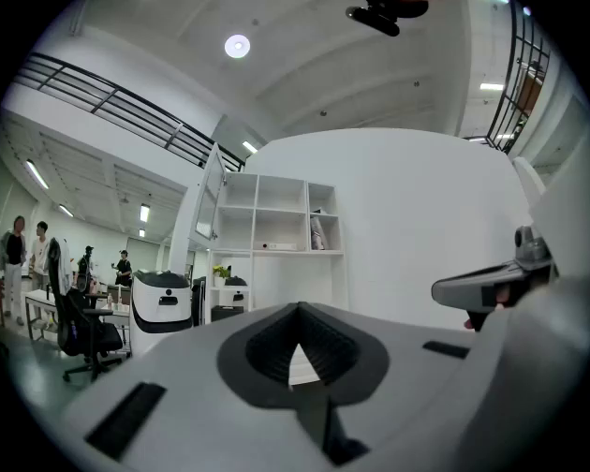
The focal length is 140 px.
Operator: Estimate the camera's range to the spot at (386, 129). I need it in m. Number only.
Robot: 1.308
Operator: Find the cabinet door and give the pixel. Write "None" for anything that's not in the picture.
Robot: (212, 198)
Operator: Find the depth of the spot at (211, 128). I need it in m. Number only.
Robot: 2.527
